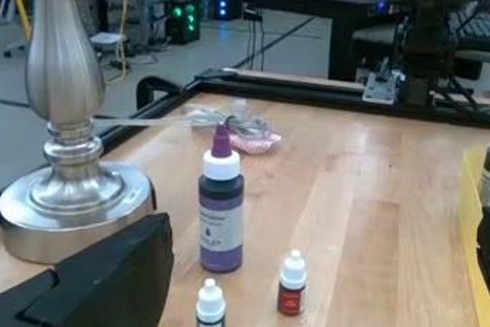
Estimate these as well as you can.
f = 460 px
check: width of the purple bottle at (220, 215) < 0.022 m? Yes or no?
no

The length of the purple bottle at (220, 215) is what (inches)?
I'd put the purple bottle at (220, 215) at 4.6 in.

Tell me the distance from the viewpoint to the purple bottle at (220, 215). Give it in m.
The purple bottle at (220, 215) sits about 0.339 m away.

